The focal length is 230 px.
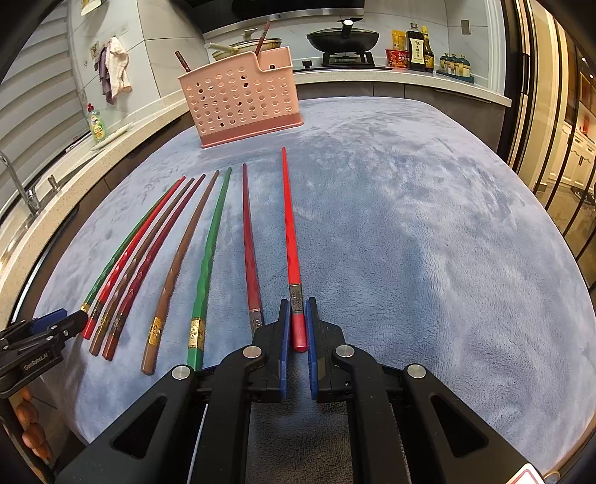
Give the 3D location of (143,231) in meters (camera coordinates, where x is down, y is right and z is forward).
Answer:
(-0.021, -0.171, 0.212)

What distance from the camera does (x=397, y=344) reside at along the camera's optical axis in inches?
3.98

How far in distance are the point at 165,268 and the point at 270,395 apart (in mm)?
150

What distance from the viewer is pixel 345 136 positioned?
10.90 inches

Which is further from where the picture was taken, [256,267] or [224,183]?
[224,183]

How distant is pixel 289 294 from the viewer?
0.13 metres

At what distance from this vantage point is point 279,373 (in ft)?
0.22

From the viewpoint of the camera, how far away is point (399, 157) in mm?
222

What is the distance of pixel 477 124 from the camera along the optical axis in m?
0.64

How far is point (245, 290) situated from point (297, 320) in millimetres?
43

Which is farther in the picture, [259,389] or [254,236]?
[254,236]

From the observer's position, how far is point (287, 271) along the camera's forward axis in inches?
5.72

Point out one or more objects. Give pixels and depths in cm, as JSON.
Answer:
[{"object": "bright red chopstick", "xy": [291, 231], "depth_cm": 16.6}, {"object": "pink perforated utensil holder", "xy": [242, 101], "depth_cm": 30.0}]

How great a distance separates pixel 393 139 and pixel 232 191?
21.1cm

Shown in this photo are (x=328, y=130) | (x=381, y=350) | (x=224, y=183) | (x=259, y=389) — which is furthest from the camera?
(x=328, y=130)

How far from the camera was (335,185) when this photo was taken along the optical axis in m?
0.20

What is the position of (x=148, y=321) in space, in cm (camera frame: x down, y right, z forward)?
(5.1, -10.7, 13.3)

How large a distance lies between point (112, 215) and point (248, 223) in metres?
0.26
